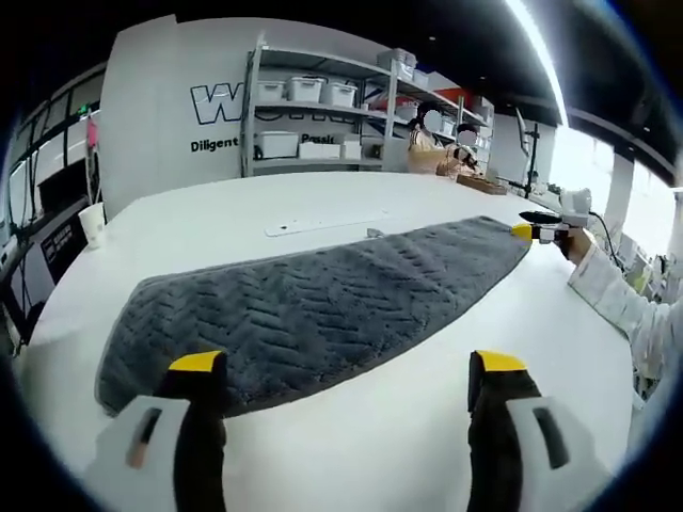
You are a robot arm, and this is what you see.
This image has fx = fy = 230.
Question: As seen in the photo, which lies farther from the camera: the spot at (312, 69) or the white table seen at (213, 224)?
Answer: The spot at (312, 69).

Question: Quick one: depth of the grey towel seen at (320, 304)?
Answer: Around 19.1 cm.

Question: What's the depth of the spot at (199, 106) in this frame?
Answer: Around 159.5 cm.

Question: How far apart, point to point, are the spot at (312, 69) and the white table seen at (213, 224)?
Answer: Around 270.1 cm.

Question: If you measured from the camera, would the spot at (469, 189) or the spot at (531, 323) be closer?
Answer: The spot at (531, 323).

